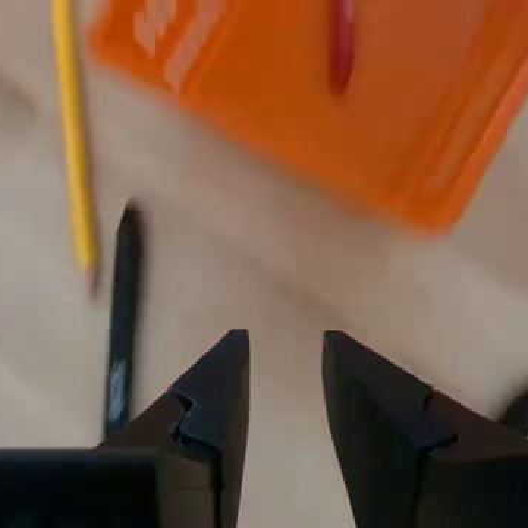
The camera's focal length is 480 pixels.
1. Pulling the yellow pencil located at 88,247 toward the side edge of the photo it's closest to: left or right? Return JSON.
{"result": "left"}
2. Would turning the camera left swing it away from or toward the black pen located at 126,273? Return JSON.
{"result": "toward"}
